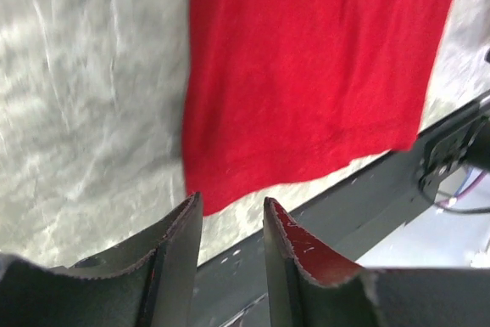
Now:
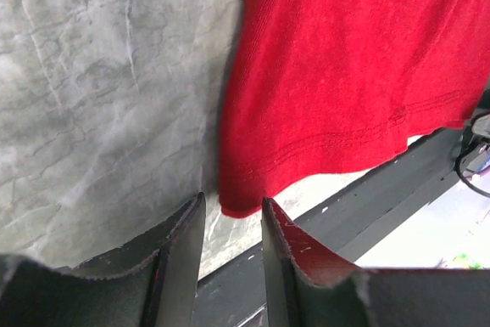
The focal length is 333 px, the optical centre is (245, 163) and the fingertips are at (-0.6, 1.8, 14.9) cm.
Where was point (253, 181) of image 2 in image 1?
[212, 189]
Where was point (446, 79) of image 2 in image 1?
[380, 109]
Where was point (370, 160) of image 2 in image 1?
[312, 173]
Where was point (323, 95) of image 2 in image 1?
[263, 121]
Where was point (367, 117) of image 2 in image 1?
[304, 138]
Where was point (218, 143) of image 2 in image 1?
[181, 156]
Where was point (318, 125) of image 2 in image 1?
[262, 144]
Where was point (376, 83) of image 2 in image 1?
[309, 112]
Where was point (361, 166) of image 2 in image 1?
[305, 178]
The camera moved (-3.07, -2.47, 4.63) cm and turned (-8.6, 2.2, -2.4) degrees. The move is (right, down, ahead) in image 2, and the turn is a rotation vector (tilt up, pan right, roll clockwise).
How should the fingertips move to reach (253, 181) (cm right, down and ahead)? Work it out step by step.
In image 1: (212, 189)
Lens distortion: small
Corrected for the turn = (212, 189) rotated by (8.6, -2.2, 2.4) degrees = (199, 137)
Disparity in x = 199 - 253 = -54 px
Pixels from centre = 199 - 245 = -46 px
Depth = (focal length * move right - pixels from centre * move ahead) / disparity = (333 * (-3.07) - (-46) * 4.63) / (-54) = (-1022.31 - (-212.98)) / (-54) = -809.33 / (-54) = 15.0 cm
Right of the camera = (x - centre x) * depth / focal length = (253 - 245) * 15.0 / 333 = 0.4 cm
Down from the camera = (y - centre y) * depth / focal length = (181 - 163) * 15.0 / 333 = 0.8 cm
Offset = (right, down, depth) - fingertips = (0.4, 0.8, 15.0) - (-0.6, 1.8, 14.9) = (1.0, -1.0, 0.1) cm
Would the fingertips close on that exact spot? maybe
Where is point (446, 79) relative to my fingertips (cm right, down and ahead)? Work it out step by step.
In image 1: (380, 109)
Lens distortion: small
Corrected for the turn = (380, 109) rotated by (8.6, -2.2, 2.4) degrees = (373, 63)
Disparity in x = 373 - 446 = -73 px
Pixels from centre = 373 - 245 = 128 px
Depth = (focal length * move right - pixels from centre * move ahead) / disparity = (333 * (-3.07) - 128 * 4.63) / (-73) = (-1022.31 - 592.64) / (-73) = -1614.95 / (-73) = 22.1 cm
Right of the camera: about 13.5 cm
Down from the camera: about -5.7 cm
Offset = (right, down, depth) - fingertips = (13.5, -5.7, 22.1) - (-0.6, 1.8, 14.9) = (14.1, -7.5, 7.2) cm
Would the fingertips close on that exact spot? no
